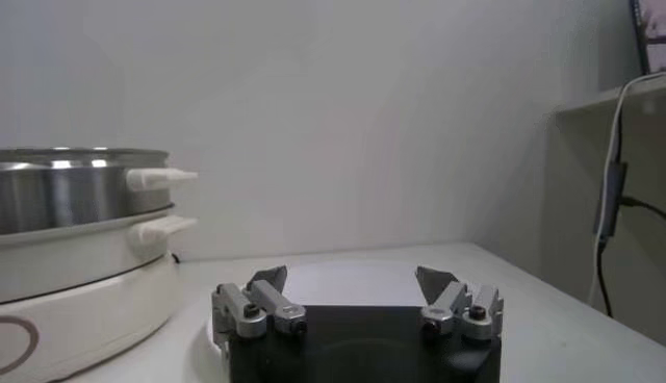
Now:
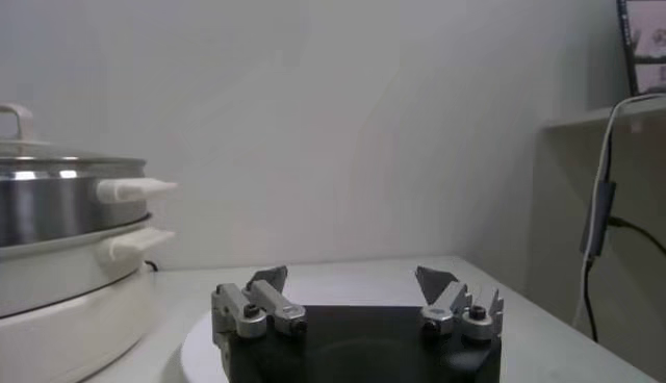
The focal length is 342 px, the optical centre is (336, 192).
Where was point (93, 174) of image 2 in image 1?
[121, 164]
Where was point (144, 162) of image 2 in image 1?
[167, 154]
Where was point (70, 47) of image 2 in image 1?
[90, 50]
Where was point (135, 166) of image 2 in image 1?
[159, 157]
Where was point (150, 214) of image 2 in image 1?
[173, 204]
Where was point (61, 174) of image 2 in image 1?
[93, 163]
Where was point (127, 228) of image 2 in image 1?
[154, 214]
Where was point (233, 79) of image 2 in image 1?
[245, 75]
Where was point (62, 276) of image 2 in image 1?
[97, 258]
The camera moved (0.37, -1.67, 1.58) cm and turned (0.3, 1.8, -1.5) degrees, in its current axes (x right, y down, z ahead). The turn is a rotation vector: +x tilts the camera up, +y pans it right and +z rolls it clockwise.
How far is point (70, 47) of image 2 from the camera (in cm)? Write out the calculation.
Same point in image 1: (90, 50)
Lens distortion: small
Corrected for the turn = (90, 50) rotated by (-0.3, -1.8, 1.5) degrees = (78, 42)
Shift in x = 78 - 70 = 8 px, too small to triangulate
Estimated depth: about 65.0 cm
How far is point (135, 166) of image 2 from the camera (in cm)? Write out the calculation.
Same point in image 1: (159, 157)
Lens distortion: small
Corrected for the turn = (159, 157) rotated by (-0.3, -1.8, 1.5) degrees = (146, 153)
Shift in y = 153 - 166 = -13 px
Pixels from centre = 153 - 192 = -39 px
Depth = (focal length * move down - pixels from centre * move ahead) / shift = (342 * (-1.67) - (-39) * 1.58) / (-13) = (-571.14 - (-61.62)) / (-13) = -509.52 / (-13) = 39.2 cm
